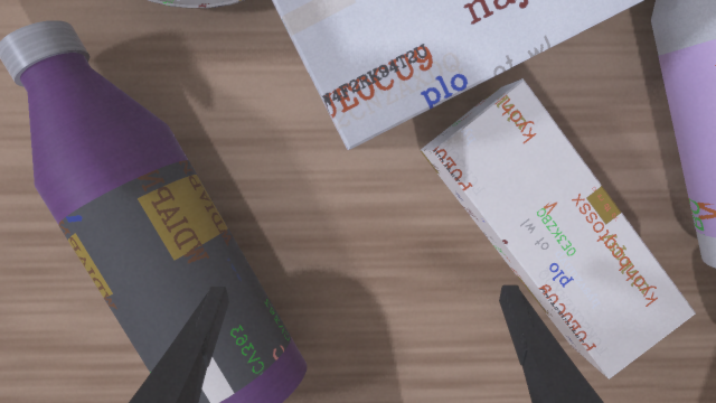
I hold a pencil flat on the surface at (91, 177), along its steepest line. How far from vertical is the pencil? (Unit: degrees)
85°

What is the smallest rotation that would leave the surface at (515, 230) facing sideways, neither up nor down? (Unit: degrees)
90°

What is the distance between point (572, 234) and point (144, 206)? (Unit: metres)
0.172 metres

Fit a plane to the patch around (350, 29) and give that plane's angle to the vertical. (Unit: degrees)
90°

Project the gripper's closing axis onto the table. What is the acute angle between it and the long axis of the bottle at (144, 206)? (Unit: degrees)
62°

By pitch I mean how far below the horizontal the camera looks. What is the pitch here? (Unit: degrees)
84°

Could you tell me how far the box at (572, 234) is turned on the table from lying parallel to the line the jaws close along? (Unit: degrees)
52°

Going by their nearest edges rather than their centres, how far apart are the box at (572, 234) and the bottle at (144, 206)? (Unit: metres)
0.093 metres

